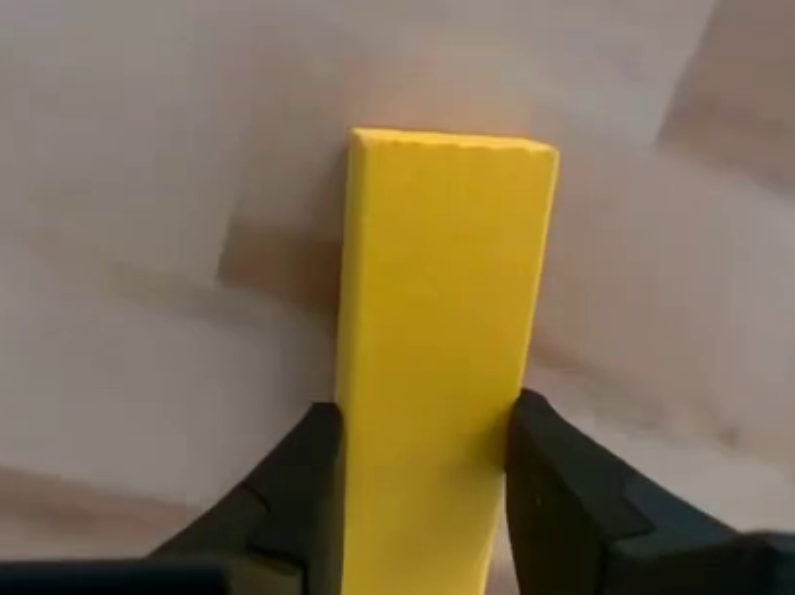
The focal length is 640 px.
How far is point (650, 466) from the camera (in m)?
0.124
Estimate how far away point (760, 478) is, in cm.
12.8
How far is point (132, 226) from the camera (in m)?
0.099
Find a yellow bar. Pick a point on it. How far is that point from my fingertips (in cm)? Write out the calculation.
Where the fingertips would meet: pixel (417, 426), depth ≈ 10.9 cm
Yellow bar: pixel (440, 356), depth ≈ 9.4 cm
Ahead = object depth − fingertip depth = 9.4 − 10.9 = -1.5 cm
Right of the fingertips ≈ 0.2 cm
Down from the fingertips ≈ -1.3 cm
Straight-line distance = √(ahead² + right² + down²) = √((-1.5)² + 0.2² + (-1.3)²) = 2.0 cm
